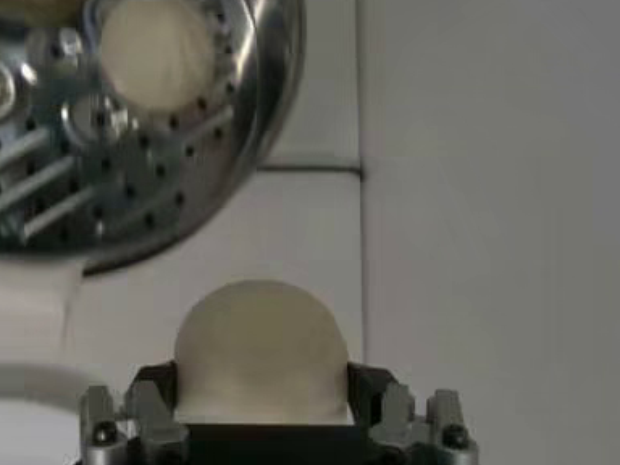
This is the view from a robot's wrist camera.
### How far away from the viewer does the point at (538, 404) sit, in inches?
The distance from the camera to the point at (538, 404) is 13.3 inches.

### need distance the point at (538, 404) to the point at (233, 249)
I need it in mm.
The direct distance between the point at (538, 404) and the point at (233, 249) works out to 281 millimeters.

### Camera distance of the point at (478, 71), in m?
The depth of the point at (478, 71) is 0.424 meters.

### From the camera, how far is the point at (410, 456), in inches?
The point at (410, 456) has a depth from the camera of 6.0 inches.

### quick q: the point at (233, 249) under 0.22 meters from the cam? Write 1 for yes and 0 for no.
0

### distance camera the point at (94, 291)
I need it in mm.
In camera coordinates, the point at (94, 291) has a depth of 445 millimeters.

